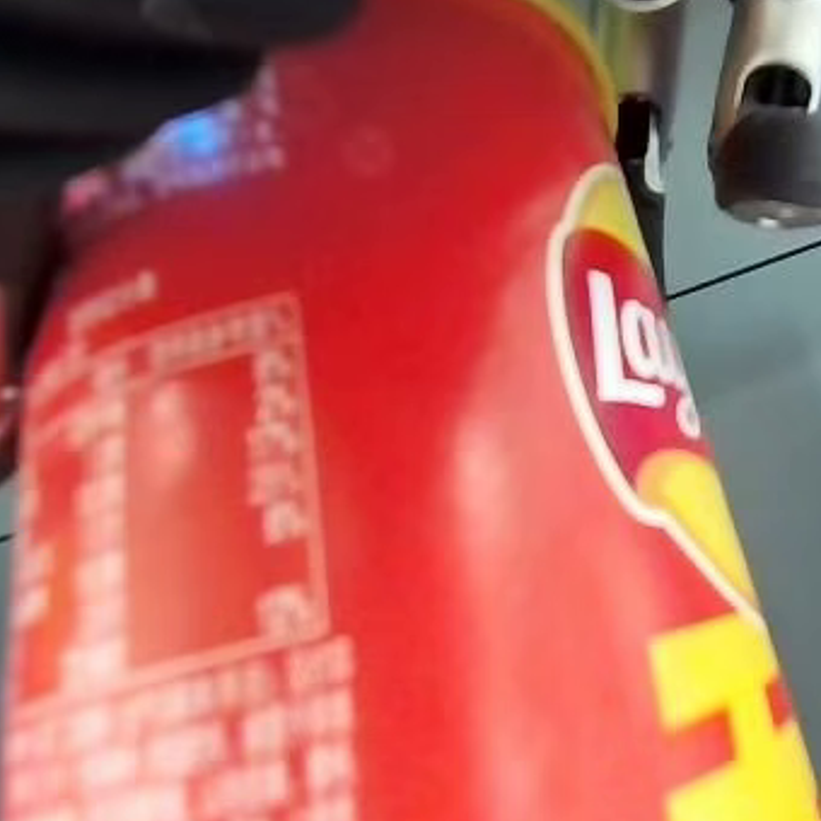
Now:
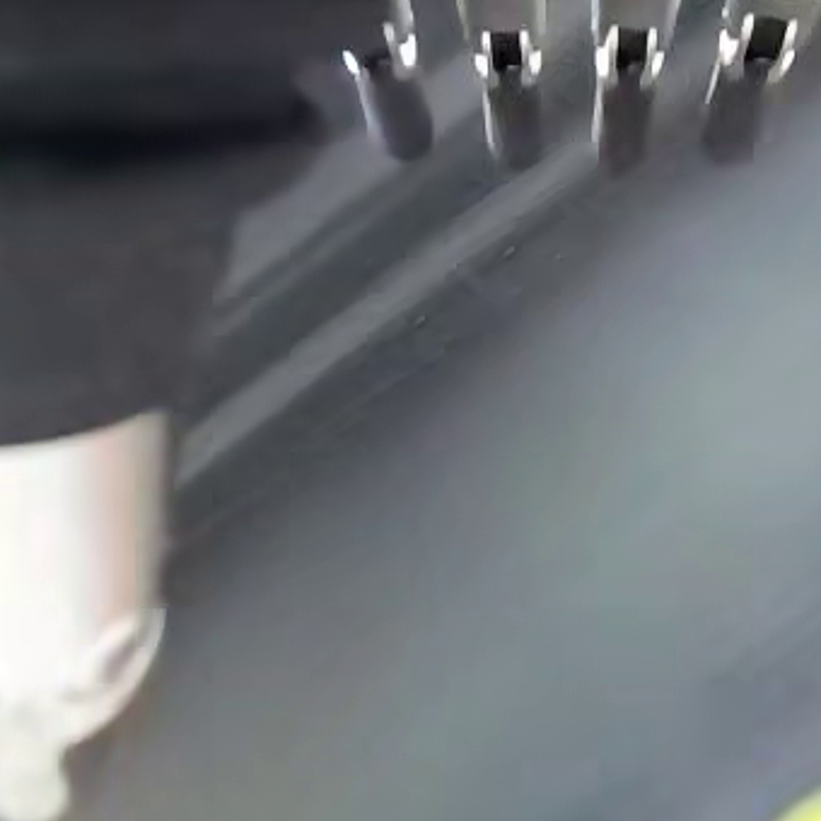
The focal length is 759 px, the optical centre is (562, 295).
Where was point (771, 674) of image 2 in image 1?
hidden
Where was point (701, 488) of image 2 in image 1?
hidden
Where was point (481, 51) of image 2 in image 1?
moved
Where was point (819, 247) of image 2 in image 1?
out of view
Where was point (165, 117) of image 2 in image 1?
on the gripper
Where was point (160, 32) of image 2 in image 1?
on the gripper
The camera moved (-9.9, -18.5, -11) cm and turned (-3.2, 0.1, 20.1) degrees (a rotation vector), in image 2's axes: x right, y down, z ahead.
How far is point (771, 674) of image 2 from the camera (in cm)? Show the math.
Same point in image 1: hidden, so can't triangulate
Depth ≈ 38.8 cm
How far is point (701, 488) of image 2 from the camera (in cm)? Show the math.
Same point in image 1: hidden, so can't triangulate
Depth ≈ 42.5 cm
